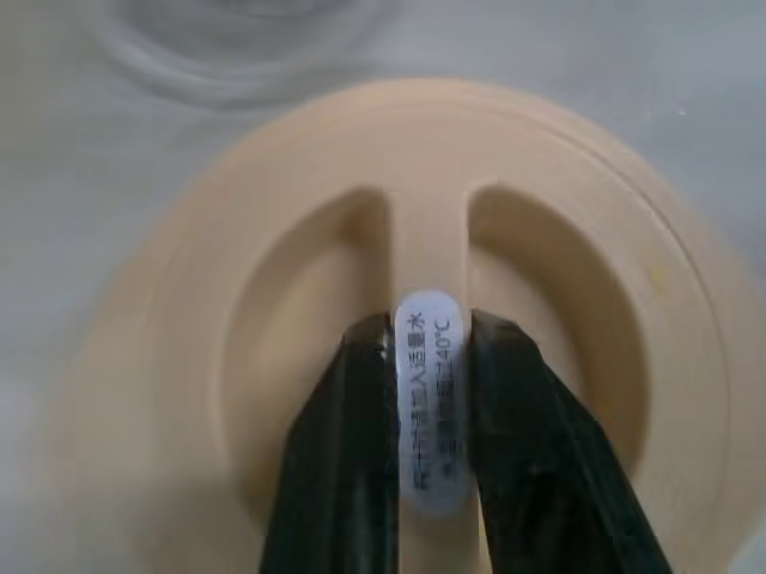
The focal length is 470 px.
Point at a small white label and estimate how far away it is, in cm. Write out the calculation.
Position in the image: (427, 408)
Edges: (427, 290), (436, 514)
Apparent size = sqrt((436 - 427)^2 + (514 - 290)^2) = 224 px
Physical size ≈ 4.0 cm
Distance = focal length * physical size / apparent size = 470 * 4.0 / 224 = 8.4 cm
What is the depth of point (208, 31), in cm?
12.6
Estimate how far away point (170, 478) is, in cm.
8.7
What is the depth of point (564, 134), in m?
0.112
